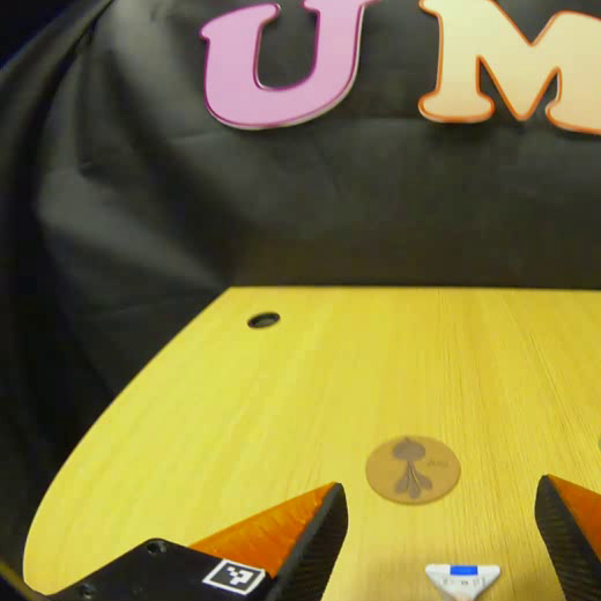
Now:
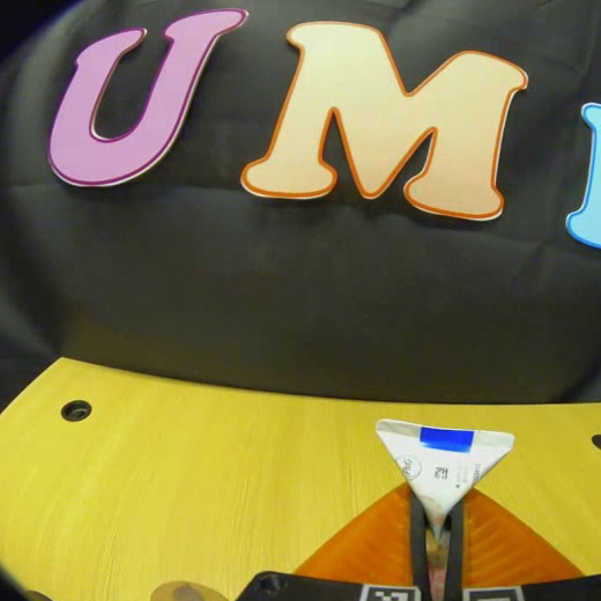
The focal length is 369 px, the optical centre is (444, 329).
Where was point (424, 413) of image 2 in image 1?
[577, 296]
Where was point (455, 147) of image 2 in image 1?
[576, 81]
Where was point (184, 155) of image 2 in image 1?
[359, 95]
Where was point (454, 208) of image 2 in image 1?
[587, 125]
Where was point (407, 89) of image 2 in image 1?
[529, 40]
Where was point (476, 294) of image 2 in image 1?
out of view
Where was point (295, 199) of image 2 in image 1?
[464, 122]
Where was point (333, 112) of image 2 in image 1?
[479, 59]
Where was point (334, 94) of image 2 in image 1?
[476, 45]
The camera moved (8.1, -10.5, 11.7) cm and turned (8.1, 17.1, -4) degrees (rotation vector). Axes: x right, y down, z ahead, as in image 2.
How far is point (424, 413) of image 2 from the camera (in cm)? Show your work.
Same point in image 1: (577, 296)
Lens distortion: too large to triangulate
Estimated depth: about 55.8 cm
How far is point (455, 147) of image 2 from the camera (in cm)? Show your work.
Same point in image 1: (576, 81)
Lens distortion: too large to triangulate
Estimated depth: about 42.3 cm
